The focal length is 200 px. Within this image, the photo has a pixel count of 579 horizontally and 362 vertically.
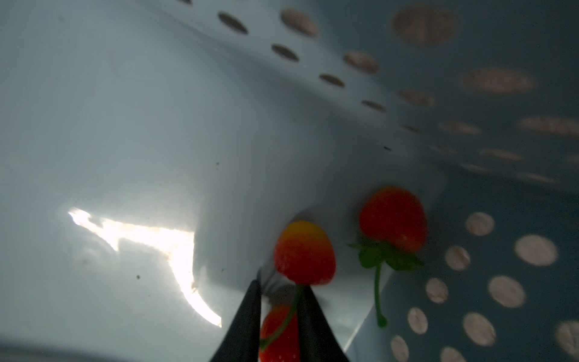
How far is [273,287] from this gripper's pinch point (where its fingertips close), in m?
0.007

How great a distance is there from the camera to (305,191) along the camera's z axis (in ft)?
0.273

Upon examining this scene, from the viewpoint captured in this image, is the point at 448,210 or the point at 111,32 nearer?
the point at 111,32

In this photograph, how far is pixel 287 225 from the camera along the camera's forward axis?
0.085 meters

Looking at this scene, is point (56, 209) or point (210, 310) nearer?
point (56, 209)

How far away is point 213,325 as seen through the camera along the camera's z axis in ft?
0.321

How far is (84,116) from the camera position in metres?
0.067

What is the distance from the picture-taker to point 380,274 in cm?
10.1

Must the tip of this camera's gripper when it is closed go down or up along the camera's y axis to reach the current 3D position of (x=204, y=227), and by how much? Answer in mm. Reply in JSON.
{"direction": "up", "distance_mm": 32}

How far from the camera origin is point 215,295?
0.094 metres

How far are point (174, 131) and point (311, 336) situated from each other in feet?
0.274

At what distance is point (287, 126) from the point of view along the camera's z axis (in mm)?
81

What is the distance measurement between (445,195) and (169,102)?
0.119m

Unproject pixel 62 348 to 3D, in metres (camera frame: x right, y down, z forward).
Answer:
(-0.096, 0.069, 0.088)

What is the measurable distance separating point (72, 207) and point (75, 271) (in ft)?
0.085

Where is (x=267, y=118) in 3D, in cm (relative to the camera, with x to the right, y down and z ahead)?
(-0.6, -2.2, 7.8)

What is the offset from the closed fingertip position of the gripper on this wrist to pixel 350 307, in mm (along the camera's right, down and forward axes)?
(36, 13, 11)

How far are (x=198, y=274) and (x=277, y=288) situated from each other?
36 mm

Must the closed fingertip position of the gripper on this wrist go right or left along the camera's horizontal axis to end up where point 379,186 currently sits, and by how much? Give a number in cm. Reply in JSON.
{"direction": "right", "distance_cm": 4.2}

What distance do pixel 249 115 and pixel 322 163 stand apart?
3.4 cm

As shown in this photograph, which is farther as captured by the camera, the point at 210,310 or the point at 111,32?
the point at 210,310

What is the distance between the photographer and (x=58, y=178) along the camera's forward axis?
7.1 cm

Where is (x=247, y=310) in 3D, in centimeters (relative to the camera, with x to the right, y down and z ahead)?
(-1.2, 4.5, 7.3)

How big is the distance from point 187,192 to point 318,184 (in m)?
0.053

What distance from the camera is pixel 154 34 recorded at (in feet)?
0.213
